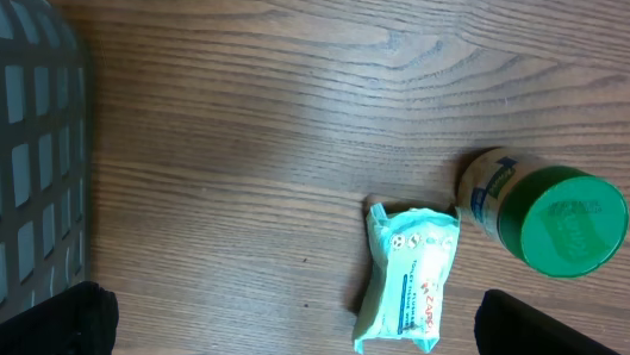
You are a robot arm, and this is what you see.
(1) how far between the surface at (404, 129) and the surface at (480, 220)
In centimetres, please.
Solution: 8.6 cm
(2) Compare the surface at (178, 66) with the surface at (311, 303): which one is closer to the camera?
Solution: The surface at (178, 66)
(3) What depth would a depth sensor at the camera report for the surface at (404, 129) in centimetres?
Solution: 29.6 cm
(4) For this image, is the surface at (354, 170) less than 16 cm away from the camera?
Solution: No
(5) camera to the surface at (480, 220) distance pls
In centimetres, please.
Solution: 28.6 cm
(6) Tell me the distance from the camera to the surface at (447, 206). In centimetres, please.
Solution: 31.7 cm
